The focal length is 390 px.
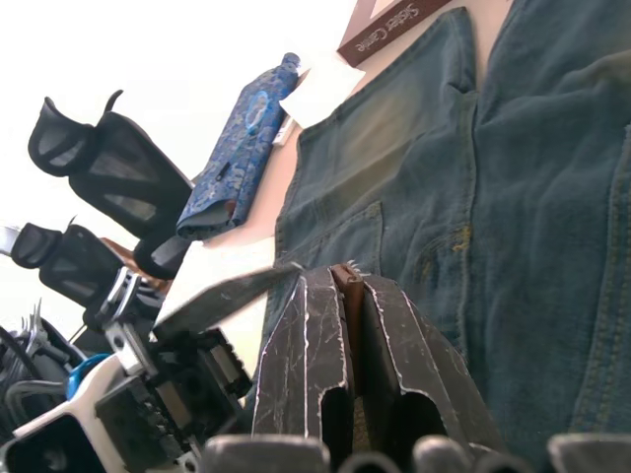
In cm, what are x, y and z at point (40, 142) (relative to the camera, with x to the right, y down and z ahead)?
(-79.7, -27.2, 110.6)

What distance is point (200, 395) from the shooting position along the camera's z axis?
159 millimetres

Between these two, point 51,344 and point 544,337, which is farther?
point 51,344

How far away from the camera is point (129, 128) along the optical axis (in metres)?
1.039

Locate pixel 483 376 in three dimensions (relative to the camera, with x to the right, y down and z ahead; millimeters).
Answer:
(87, 73, 202)

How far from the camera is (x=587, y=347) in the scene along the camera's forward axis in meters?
0.176

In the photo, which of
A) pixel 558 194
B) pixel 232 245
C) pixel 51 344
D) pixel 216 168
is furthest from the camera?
pixel 51 344

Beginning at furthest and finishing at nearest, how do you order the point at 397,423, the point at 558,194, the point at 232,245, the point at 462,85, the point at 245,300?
the point at 232,245
the point at 462,85
the point at 558,194
the point at 245,300
the point at 397,423

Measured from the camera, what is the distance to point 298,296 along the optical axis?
79 mm

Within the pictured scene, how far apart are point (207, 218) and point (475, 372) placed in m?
0.532

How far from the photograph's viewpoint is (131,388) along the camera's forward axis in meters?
0.149

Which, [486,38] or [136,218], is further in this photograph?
[136,218]

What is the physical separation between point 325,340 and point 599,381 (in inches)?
6.45

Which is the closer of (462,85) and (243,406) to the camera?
(243,406)

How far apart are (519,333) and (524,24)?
0.249 meters

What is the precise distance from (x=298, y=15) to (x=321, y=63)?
0.236 meters

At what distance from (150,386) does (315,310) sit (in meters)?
0.110

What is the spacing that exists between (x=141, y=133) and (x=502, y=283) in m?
1.048

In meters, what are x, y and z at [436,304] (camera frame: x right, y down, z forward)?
(0.075, 0.042, 0.244)

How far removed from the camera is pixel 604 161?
0.208m

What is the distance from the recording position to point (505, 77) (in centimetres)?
28.9

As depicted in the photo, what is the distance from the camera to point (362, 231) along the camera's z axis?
344 millimetres

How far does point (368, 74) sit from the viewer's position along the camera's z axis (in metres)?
0.507
